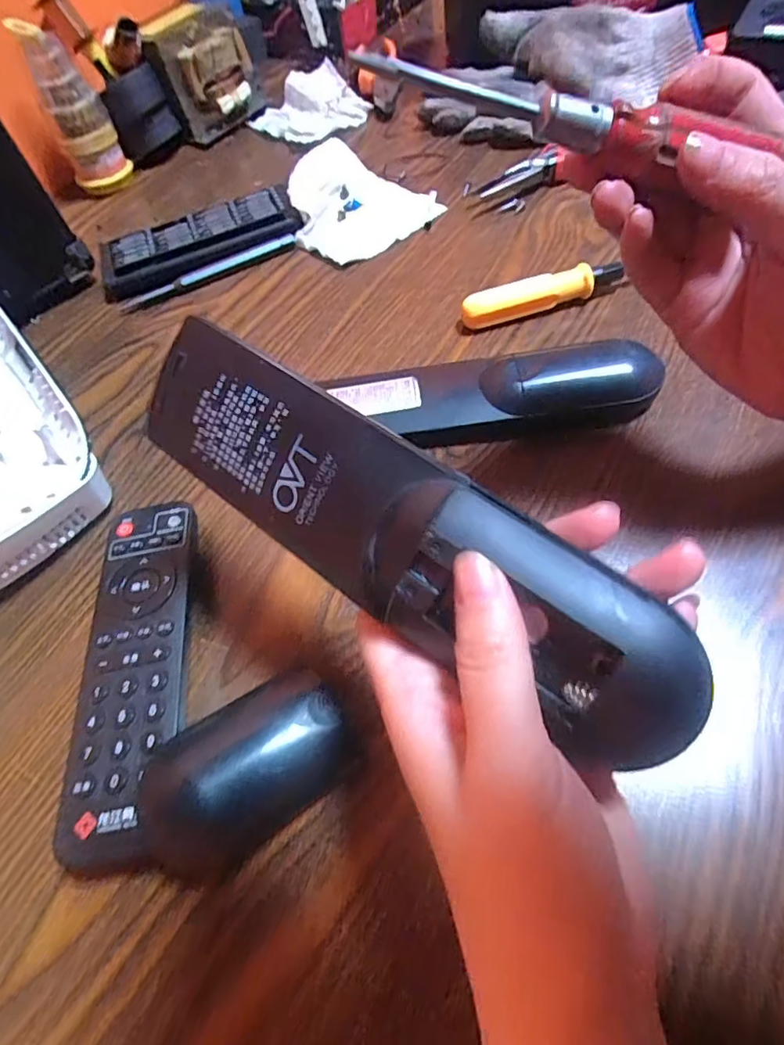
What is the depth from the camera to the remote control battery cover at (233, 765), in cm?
20.9
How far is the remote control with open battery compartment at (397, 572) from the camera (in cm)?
16.5
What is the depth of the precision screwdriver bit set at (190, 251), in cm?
41.4
